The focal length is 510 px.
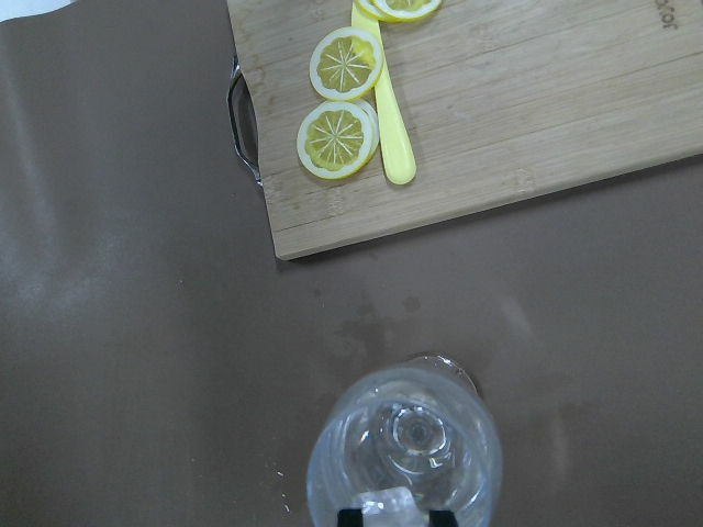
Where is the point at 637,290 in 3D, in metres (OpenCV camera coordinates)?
(0.191, 0.019, 0.340)

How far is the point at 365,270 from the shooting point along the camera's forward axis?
1.252ft

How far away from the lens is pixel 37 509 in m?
0.41

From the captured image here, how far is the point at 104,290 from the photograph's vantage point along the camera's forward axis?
42.5 cm

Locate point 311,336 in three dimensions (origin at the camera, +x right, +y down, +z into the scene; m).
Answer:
(-0.031, 0.056, 0.383)

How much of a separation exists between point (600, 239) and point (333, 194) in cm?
19.0

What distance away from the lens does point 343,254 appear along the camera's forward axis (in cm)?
38.7

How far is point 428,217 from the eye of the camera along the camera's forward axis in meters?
0.36

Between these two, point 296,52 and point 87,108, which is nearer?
point 296,52

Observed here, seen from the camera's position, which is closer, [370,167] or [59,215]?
[370,167]

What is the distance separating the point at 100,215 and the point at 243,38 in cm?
19.2

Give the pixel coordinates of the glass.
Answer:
(403, 438)

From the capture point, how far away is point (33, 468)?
417 mm

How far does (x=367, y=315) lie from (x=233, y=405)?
0.12 meters

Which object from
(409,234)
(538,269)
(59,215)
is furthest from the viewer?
(59,215)

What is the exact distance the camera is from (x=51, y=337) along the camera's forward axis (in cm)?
43.0

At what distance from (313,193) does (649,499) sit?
30.4cm

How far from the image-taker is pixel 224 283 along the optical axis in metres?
0.40
